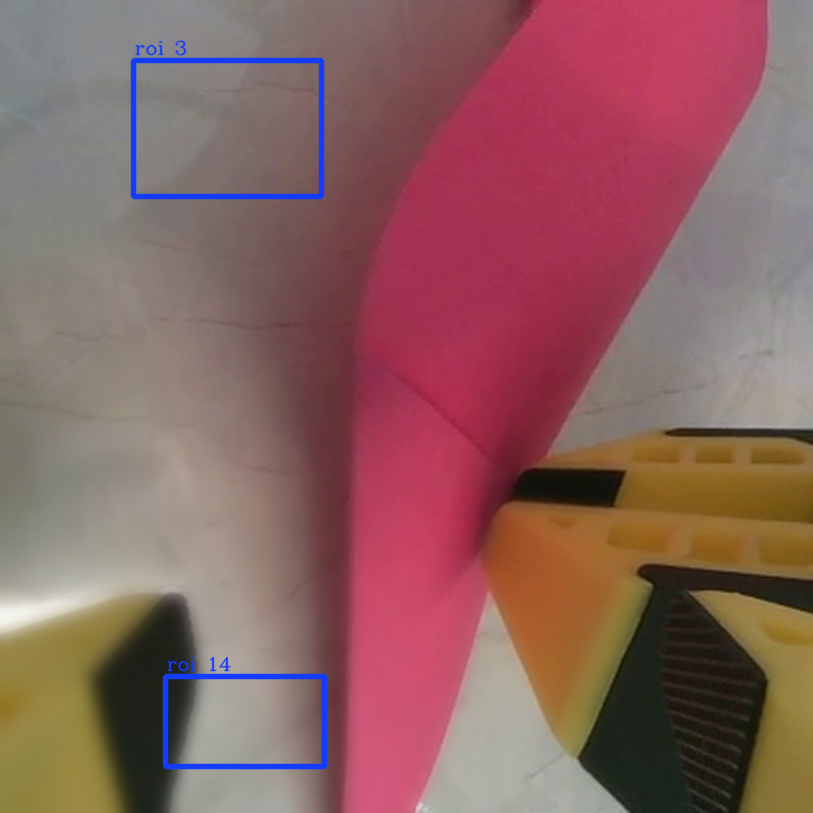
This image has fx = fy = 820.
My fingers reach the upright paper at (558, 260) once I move 2 centimeters right, 2 centimeters up and 7 centimeters forward.
